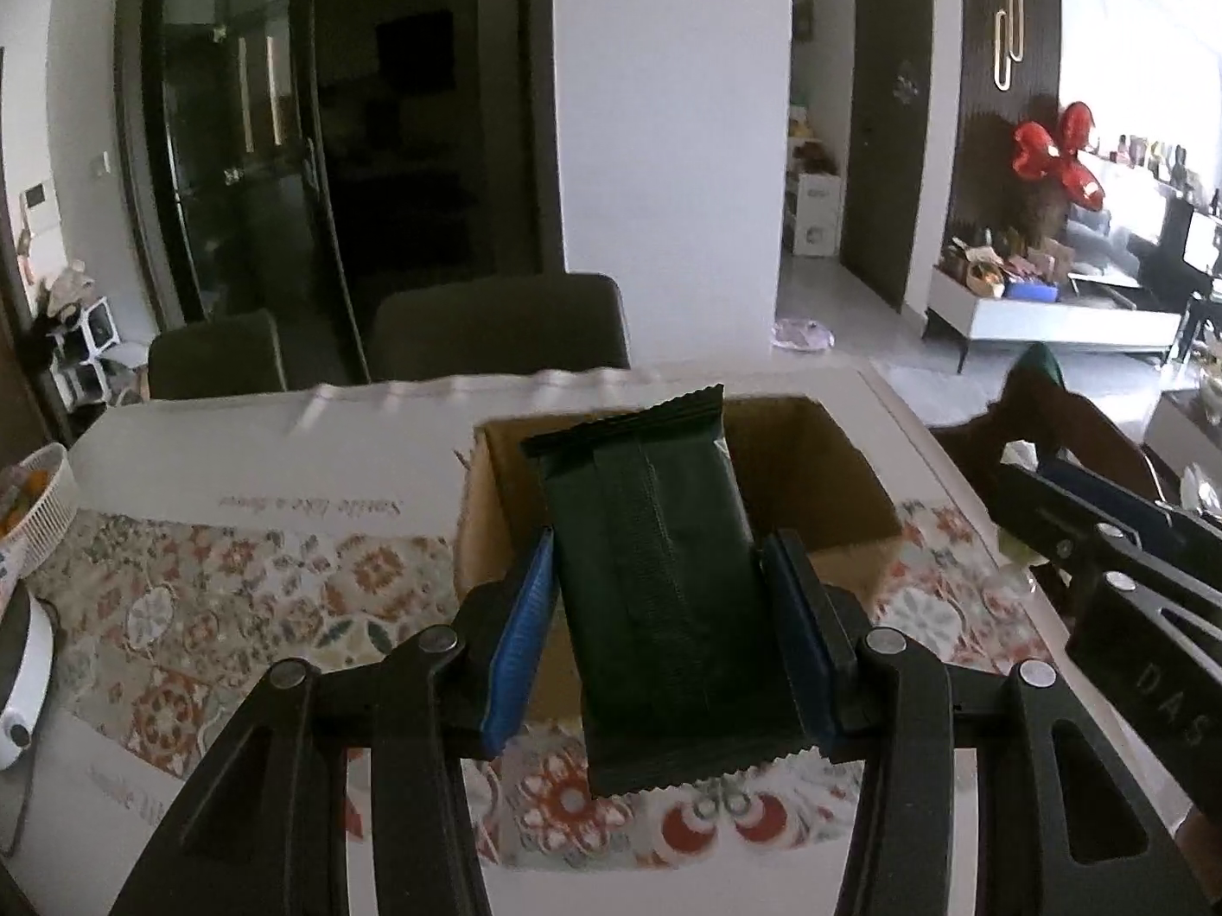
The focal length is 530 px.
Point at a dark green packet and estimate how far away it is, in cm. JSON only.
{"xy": [684, 682], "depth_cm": 10.3}
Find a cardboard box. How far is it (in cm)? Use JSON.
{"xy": [804, 475], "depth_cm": 38.2}
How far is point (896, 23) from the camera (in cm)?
219.7
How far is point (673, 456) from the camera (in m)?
0.129
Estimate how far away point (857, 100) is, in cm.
284.8
